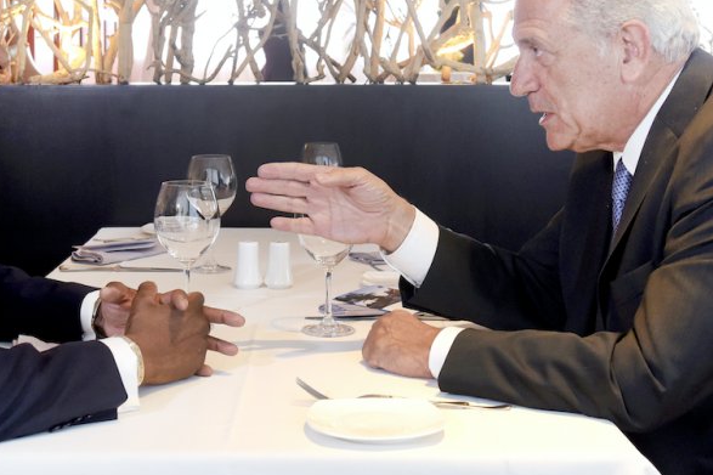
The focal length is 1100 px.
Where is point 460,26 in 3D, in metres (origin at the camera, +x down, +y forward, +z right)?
(-0.66, 3.47, 0.33)

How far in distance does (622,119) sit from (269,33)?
1.80 m

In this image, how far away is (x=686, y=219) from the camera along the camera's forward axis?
1.57 meters

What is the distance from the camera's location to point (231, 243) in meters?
2.88

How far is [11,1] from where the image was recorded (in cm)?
355

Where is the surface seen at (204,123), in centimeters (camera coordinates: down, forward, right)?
(-35, 339, -47)

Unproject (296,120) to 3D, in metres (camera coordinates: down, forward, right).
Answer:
(-0.36, 3.39, -0.18)

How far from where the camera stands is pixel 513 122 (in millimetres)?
3388

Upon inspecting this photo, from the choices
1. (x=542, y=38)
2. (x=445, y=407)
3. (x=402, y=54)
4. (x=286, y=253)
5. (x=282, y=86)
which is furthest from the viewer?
(x=402, y=54)

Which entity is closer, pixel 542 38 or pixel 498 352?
pixel 498 352

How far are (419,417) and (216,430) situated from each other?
245mm

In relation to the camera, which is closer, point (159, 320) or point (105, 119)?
point (159, 320)

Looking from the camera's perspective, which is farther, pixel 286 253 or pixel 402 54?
pixel 402 54

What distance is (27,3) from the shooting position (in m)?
3.39

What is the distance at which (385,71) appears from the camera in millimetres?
3511

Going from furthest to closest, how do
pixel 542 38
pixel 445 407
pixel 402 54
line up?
1. pixel 402 54
2. pixel 542 38
3. pixel 445 407

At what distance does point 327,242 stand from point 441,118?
1.64 meters

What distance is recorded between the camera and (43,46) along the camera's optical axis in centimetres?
996

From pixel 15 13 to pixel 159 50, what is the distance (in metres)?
0.49

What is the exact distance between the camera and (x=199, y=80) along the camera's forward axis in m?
3.44

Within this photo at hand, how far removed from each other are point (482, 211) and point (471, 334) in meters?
1.92

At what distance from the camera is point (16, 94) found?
3.38 m

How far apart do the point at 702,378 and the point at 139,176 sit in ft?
7.35
